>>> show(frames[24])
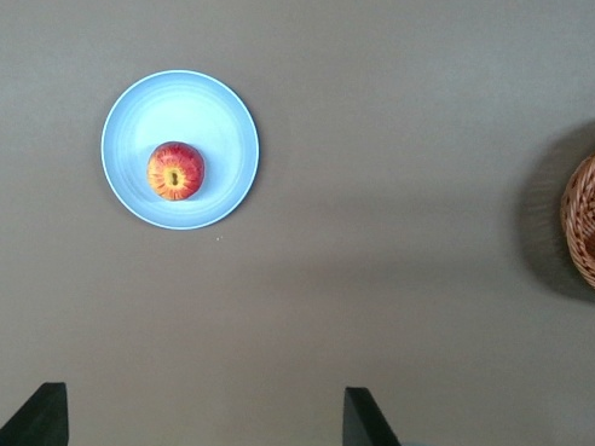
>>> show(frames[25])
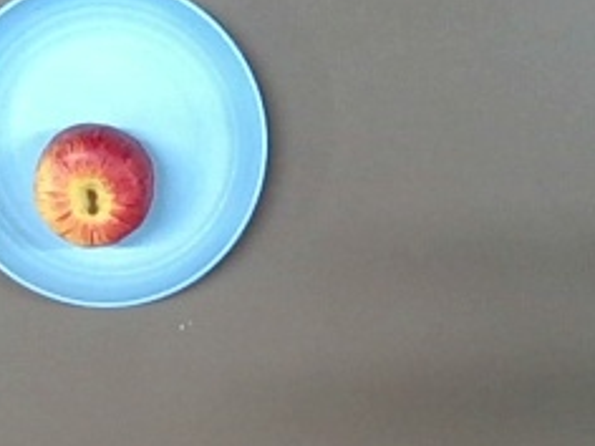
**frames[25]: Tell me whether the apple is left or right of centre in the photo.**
Left

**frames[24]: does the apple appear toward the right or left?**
Left

